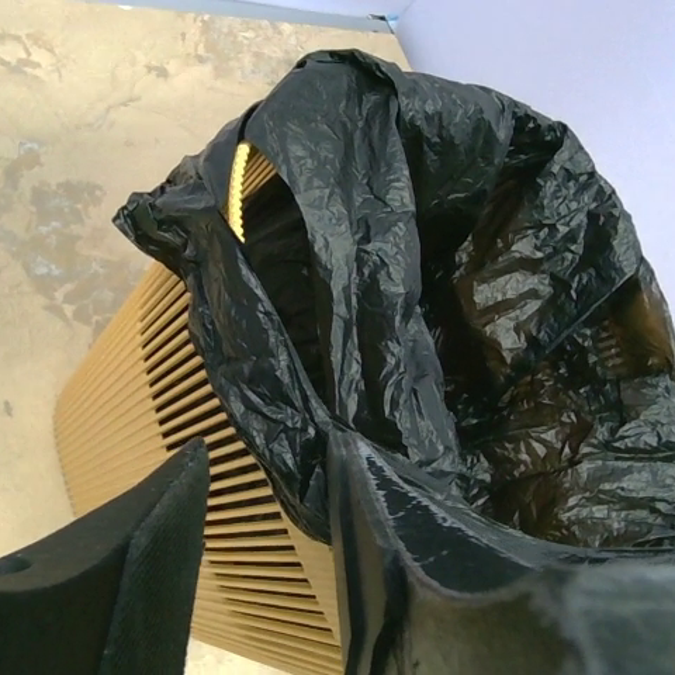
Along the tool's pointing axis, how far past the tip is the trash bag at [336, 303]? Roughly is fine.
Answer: 5 centimeters or so.
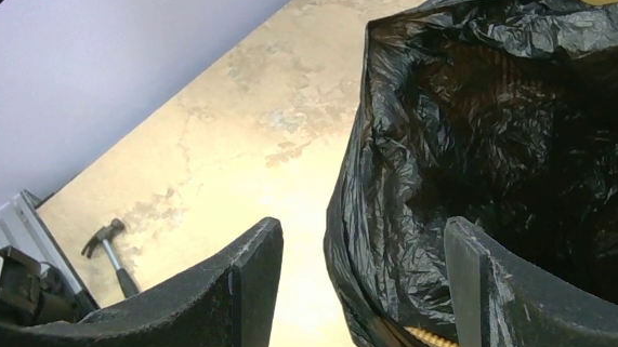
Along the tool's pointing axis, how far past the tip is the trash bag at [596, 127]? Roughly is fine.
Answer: 18 centimeters or so.
